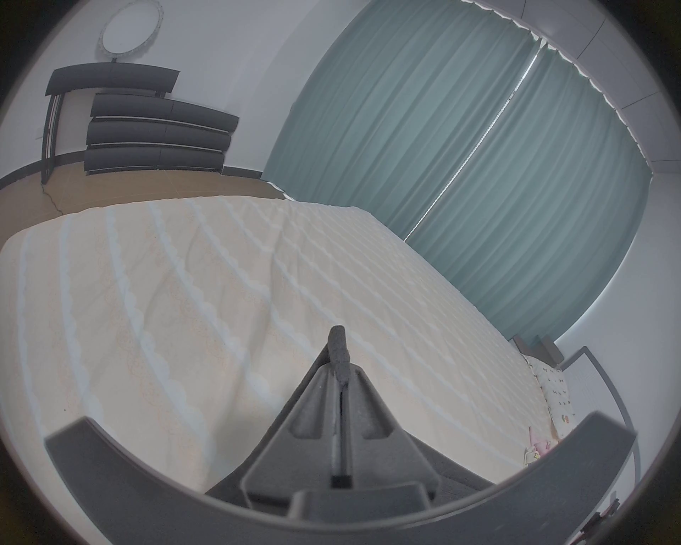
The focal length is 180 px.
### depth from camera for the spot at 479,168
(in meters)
Somewhere near 0.996 m.

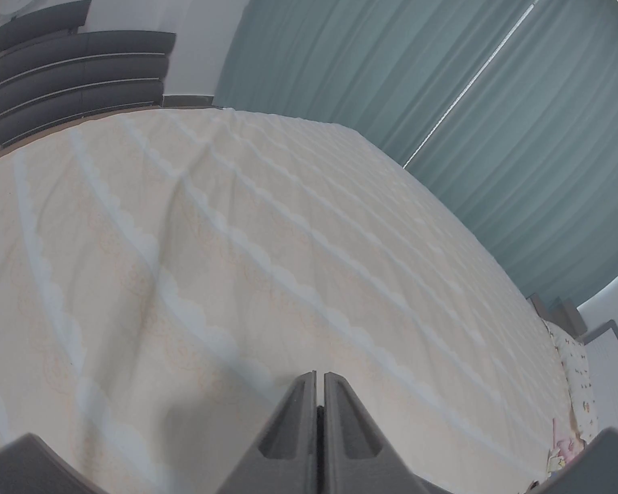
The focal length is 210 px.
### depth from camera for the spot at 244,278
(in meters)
Somewhere near 0.155 m.

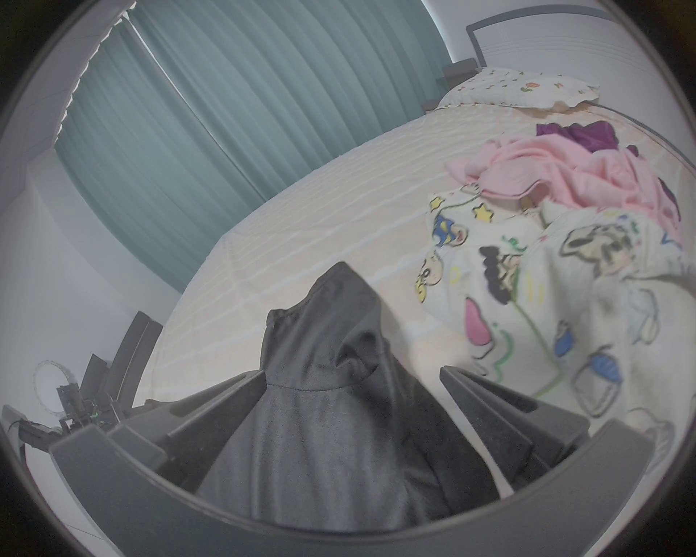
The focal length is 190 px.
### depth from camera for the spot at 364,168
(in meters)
Somewhere near 0.514 m.

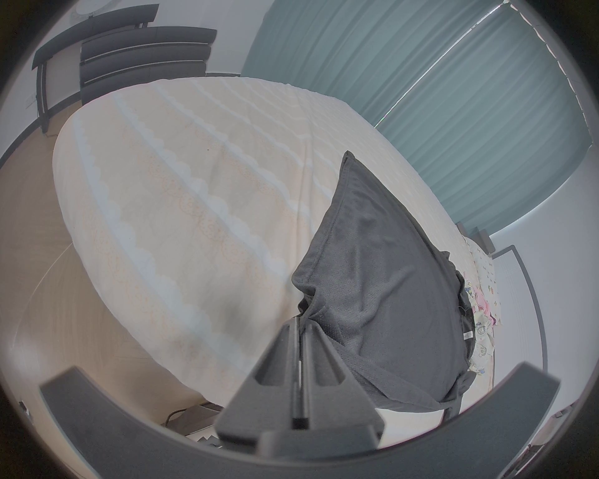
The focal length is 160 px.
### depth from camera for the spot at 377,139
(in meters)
Somewhere near 0.708 m.

